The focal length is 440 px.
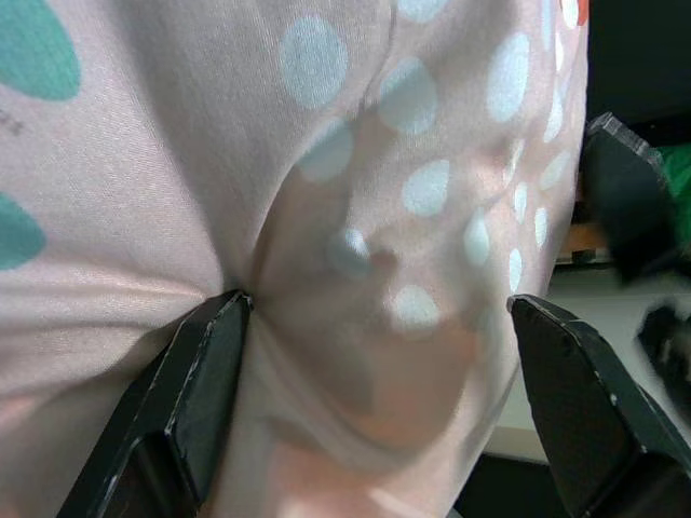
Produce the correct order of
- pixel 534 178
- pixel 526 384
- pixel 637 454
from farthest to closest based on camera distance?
pixel 534 178 > pixel 526 384 > pixel 637 454

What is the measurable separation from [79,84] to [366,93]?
0.049m

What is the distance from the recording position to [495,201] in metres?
0.114

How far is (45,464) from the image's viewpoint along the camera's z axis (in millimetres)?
73

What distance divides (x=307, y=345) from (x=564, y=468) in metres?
0.057

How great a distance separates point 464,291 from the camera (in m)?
0.116

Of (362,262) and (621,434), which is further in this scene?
(362,262)

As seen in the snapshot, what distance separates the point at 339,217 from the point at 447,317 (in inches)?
1.60

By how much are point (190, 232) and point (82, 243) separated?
20mm

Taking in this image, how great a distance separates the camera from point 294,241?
0.320 ft

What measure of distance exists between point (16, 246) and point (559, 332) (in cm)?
9.8

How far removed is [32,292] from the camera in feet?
0.217

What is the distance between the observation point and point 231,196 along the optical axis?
0.284ft

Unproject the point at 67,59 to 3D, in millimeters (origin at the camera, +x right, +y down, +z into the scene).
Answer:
(-39, -28, 60)

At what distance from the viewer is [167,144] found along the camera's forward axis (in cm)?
7.5

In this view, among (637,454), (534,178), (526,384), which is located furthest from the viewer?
(534,178)

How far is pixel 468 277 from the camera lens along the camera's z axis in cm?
11.6

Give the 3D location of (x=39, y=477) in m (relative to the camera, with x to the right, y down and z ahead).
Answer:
(-0.051, 0.036, 0.072)

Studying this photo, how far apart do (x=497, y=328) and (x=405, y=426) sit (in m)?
0.037

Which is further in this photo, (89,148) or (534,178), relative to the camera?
(534,178)

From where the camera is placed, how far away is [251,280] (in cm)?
10.3

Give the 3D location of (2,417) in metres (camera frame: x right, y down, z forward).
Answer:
(-0.055, 0.025, 0.070)

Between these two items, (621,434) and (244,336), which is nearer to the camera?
(621,434)
